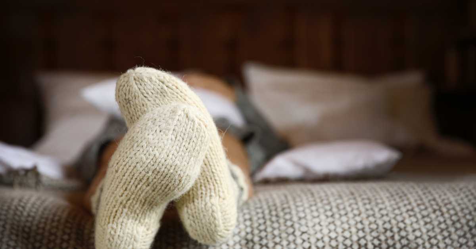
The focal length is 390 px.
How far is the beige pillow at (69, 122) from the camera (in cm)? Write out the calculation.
Edges: (69, 72), (69, 161)
Actual span ≈ 29.7 cm
Span in the image = 161 − 72 = 89 px
Distance = focal length × actual span ÷ span in the image = 390 × 29.7 ÷ 89 = 130.1 cm
